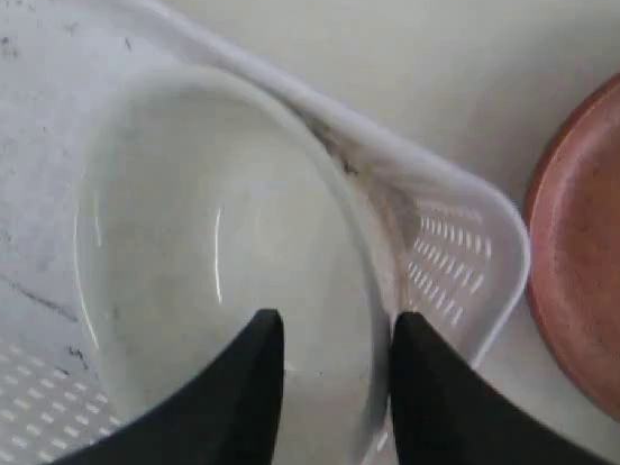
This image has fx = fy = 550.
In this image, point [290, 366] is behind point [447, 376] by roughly 81mm.
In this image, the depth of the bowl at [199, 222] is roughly 174mm.
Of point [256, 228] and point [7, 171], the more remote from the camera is point [7, 171].
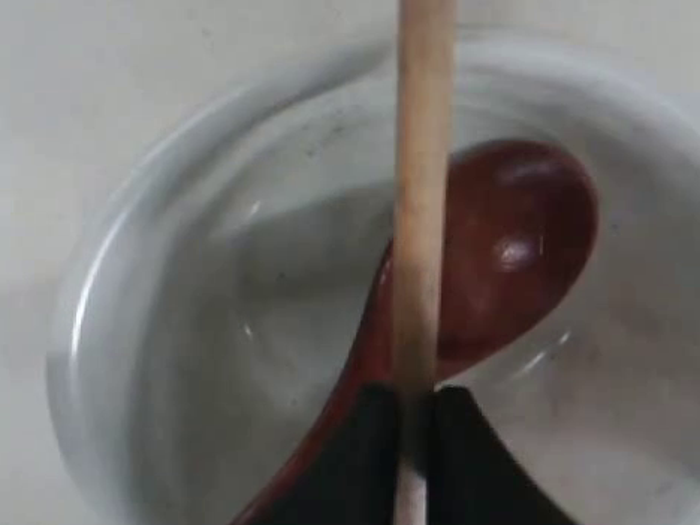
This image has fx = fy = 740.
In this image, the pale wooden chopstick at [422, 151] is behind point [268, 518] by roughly 22mm.
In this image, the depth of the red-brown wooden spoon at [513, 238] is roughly 147mm.
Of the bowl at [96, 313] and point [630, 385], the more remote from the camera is point [630, 385].
